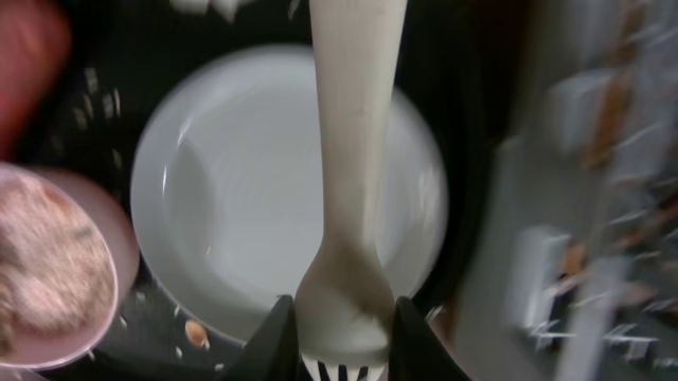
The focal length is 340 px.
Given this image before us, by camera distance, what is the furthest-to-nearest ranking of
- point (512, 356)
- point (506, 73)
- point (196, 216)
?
1. point (196, 216)
2. point (506, 73)
3. point (512, 356)

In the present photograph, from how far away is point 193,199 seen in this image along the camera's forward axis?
0.729ft

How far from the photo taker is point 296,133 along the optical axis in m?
0.212

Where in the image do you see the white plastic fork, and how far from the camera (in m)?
(355, 159), 0.079 m

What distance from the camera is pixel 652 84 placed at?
7.86 inches

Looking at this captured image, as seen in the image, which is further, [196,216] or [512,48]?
[196,216]

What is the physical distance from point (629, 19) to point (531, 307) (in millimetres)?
164

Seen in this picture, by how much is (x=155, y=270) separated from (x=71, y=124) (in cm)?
10.5

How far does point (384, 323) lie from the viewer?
0.081 metres

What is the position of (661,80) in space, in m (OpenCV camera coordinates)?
(0.190, -0.063, 0.199)

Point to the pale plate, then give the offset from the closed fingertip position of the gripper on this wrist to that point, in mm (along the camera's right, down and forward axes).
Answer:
(234, 212), offset (-66, -20, 130)

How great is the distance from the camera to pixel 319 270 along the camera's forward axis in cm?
8.9

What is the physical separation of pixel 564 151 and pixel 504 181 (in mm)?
43

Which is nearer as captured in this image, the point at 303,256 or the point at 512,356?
the point at 512,356

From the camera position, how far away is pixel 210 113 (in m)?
0.210

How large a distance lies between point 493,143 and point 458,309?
11.9cm

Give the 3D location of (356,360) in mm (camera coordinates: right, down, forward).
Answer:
(5, 42, 84)

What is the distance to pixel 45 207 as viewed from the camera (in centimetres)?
20.5

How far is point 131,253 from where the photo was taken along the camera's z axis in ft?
0.692
